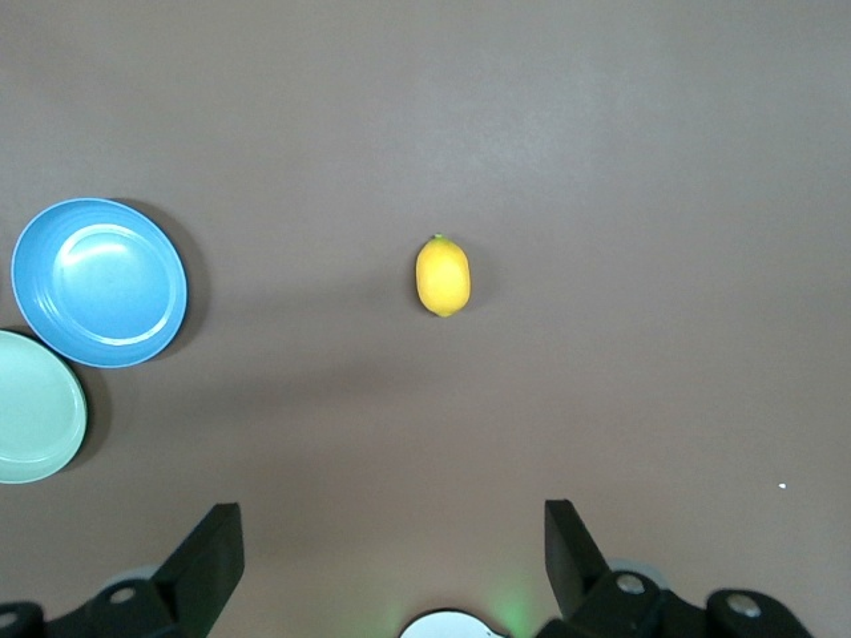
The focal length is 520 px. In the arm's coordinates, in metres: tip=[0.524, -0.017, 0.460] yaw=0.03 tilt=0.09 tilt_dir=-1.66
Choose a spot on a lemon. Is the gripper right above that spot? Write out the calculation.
Lemon: pixel (442, 259)
Where the gripper would land: (419, 294)
Offset right in the picture ≈ 0.025 m
Offset up in the picture ≈ 0.041 m
Picture right, in the arm's axes = (cos(yaw), sin(yaw)) = (cos(0.03), sin(0.03)) = (1.000, 0.030)
Picture up, in the arm's axes = (-sin(yaw), cos(yaw)) = (-0.030, 1.000)
Move = offset right × picture right + offset up × picture up = 0.025 × (1.000, 0.030) + 0.041 × (-0.030, 1.000) = (0.024, 0.042) m
Goal = tip + move = (0.524, -0.017) + (0.024, 0.042) = (0.548, 0.025) m
Distance to move = √(0.024² + 0.042²) = 0.048 m
Lined up (within 0.02 m)? 0.048 ≥ 0.02, so no
